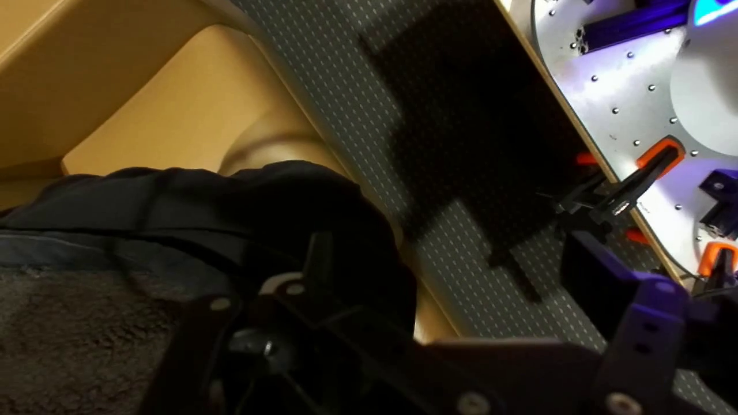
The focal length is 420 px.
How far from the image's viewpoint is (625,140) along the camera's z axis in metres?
0.444

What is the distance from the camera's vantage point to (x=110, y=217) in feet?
0.976

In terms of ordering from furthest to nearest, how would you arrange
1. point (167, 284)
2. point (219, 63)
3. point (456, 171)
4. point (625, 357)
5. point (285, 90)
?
point (456, 171) > point (285, 90) > point (219, 63) > point (167, 284) > point (625, 357)

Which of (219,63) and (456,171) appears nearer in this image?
(219,63)

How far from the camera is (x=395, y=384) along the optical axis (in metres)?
0.077

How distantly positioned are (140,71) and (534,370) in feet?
2.889

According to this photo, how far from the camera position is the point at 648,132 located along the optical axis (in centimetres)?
43.9

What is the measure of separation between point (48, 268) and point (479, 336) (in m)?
1.157

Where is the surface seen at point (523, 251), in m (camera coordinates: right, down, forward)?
(0.432, 0.121, 1.201)

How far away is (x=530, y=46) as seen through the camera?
1.497 ft

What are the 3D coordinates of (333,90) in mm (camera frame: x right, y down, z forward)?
(-109, -342, 1222)

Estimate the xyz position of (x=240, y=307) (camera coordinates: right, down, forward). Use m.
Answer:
(-0.033, 0.025, 0.107)

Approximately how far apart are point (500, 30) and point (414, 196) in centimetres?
50.3

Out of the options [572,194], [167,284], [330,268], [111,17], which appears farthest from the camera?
[111,17]

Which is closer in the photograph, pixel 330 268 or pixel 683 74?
pixel 330 268

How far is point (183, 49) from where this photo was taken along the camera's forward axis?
79.2 cm

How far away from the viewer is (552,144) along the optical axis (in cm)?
114.1

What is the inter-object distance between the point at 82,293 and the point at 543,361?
0.276 meters

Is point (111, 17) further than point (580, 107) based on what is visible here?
Yes

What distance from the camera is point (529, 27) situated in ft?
1.481

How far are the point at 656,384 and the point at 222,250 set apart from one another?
0.271m

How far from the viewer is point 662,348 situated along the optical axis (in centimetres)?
8.6

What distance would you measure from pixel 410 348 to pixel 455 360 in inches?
0.43
